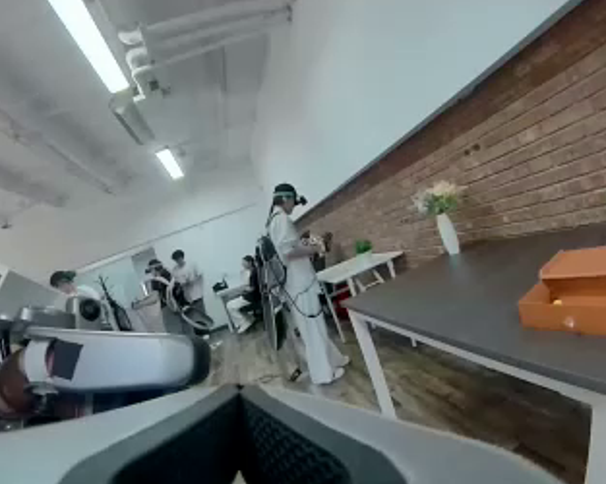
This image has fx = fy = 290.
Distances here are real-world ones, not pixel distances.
- How far does the spot at pixel (426, 252) sit from the spot at pixel (60, 250)? Reply in plain English.
- Straight line: 5.64 m.
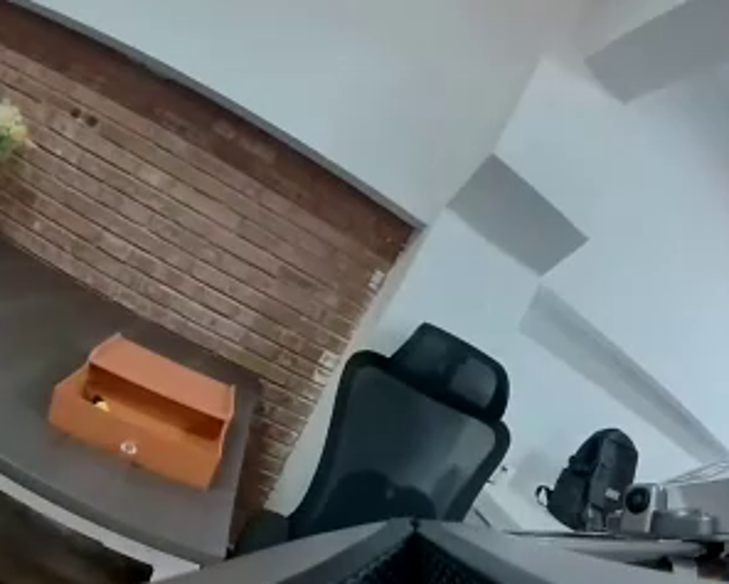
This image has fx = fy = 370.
- How far does the spot at pixel (577, 50) sit from the spot at pixel (658, 526)? Reply in plain English.
- Straight line: 1.35 m.
